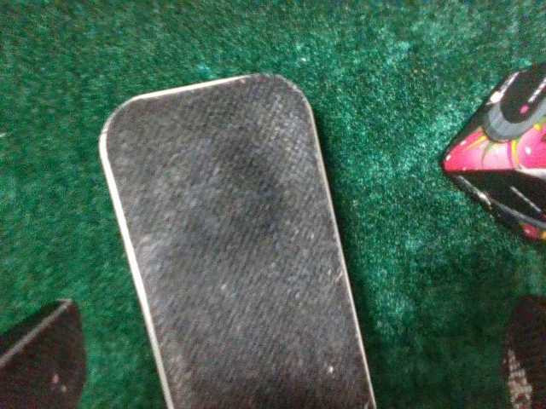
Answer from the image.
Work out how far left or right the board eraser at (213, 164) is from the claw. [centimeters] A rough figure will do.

2 centimeters to the left, approximately.

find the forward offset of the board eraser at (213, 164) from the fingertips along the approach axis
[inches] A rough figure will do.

That'd be 1 inch.

